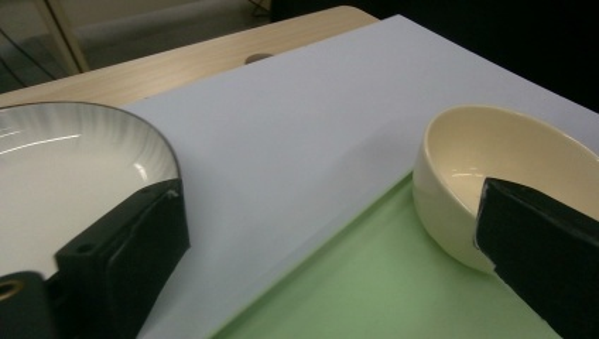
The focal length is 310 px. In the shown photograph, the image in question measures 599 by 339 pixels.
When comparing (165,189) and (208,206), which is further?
(208,206)

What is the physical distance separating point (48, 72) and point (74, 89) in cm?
116.3

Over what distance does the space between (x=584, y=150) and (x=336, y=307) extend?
190 millimetres

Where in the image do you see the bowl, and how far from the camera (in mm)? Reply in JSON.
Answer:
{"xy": [495, 170], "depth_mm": 236}

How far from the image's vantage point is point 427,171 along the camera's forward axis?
17.8 cm

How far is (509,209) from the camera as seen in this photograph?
0.253 feet

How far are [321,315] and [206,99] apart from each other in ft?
0.697

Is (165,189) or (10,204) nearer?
(165,189)

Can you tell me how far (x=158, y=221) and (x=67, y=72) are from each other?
148.0cm

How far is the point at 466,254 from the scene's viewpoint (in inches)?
7.12

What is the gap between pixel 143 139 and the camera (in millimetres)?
217

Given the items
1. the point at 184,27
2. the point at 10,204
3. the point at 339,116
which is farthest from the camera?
the point at 184,27

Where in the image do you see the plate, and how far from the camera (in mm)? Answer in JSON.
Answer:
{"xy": [64, 175], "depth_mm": 210}

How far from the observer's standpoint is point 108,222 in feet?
0.214

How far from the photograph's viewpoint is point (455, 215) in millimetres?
166

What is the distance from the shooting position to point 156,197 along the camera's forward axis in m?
0.076

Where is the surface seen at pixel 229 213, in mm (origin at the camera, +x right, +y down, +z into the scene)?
(-49, 31, 214)

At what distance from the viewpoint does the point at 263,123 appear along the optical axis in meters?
0.276

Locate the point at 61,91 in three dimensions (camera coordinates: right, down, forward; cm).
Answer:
(-24.2, -8.0, 30.9)
